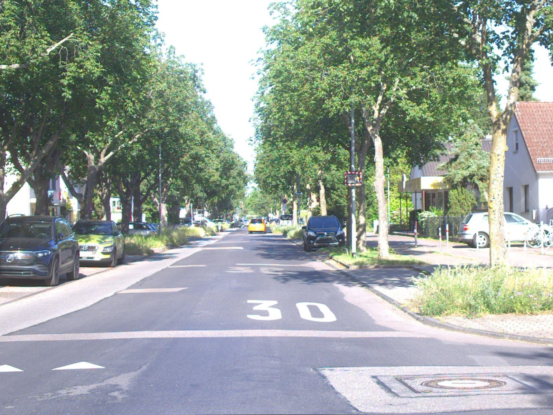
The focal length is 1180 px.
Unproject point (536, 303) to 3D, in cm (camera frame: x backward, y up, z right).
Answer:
(-1663, -134, 365)

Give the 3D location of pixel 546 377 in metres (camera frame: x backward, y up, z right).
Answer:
(-10.73, -1.53, 2.45)

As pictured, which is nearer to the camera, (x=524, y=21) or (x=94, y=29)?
(x=524, y=21)

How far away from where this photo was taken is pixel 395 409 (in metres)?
8.99

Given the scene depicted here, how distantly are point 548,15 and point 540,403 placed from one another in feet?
37.1

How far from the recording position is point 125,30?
112 ft

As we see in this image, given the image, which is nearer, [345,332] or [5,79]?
[345,332]

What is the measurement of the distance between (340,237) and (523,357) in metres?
41.9

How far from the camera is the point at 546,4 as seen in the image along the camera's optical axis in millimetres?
19219

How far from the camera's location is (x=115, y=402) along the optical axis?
9355mm

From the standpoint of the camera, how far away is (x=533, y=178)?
5413cm

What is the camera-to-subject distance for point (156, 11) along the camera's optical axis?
123 ft

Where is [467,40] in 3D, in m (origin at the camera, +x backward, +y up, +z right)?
(-18.51, 2.59, 2.99)

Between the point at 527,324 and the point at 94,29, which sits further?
the point at 94,29

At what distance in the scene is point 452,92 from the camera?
35.9 meters

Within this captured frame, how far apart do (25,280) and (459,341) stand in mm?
17235

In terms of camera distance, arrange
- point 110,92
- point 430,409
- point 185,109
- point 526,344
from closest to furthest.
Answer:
1. point 430,409
2. point 526,344
3. point 110,92
4. point 185,109

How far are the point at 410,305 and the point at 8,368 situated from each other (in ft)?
31.6

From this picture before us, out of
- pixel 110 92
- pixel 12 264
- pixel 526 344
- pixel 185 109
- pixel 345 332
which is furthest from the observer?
pixel 185 109

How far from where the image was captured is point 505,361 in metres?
12.2

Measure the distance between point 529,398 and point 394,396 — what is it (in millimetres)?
1079

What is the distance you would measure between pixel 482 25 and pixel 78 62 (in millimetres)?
20604

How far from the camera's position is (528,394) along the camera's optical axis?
31.4 ft
